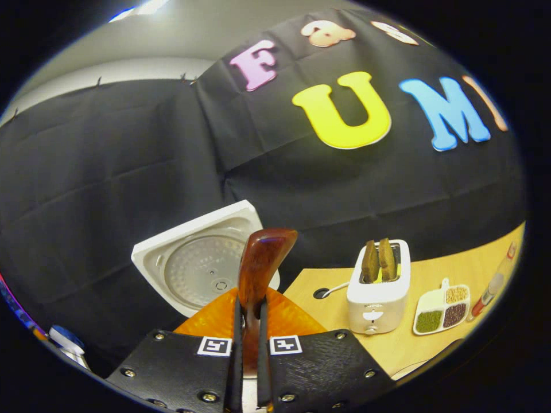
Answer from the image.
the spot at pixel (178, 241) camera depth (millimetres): 353
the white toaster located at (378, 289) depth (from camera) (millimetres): 280
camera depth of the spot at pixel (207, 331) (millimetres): 71
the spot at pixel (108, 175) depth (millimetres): 599
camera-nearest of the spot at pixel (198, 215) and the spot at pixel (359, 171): spot at pixel (359, 171)
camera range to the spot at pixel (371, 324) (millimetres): 277
